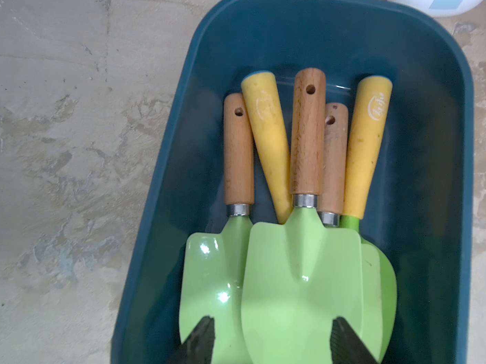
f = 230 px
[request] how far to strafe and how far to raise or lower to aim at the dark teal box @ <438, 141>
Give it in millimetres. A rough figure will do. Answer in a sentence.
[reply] To center the dark teal box @ <438, 141> on the tool axis, the gripper moves 99 millimetres to the right and 53 millimetres up.
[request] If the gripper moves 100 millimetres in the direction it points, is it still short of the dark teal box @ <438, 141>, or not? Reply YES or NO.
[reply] NO
